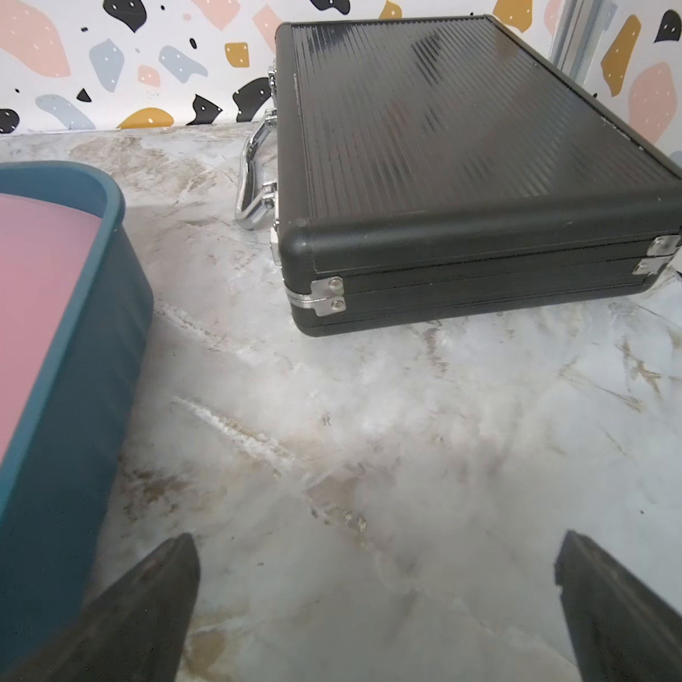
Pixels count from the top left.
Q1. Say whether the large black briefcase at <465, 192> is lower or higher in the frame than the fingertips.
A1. In the frame, the large black briefcase at <465, 192> appears higher than the fingertips.

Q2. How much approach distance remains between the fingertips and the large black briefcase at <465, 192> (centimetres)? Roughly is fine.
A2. Close to 12 centimetres.

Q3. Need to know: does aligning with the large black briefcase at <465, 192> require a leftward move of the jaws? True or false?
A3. false

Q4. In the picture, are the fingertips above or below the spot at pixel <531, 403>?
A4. In the picture, the fingertips are below the spot at pixel <531, 403>.

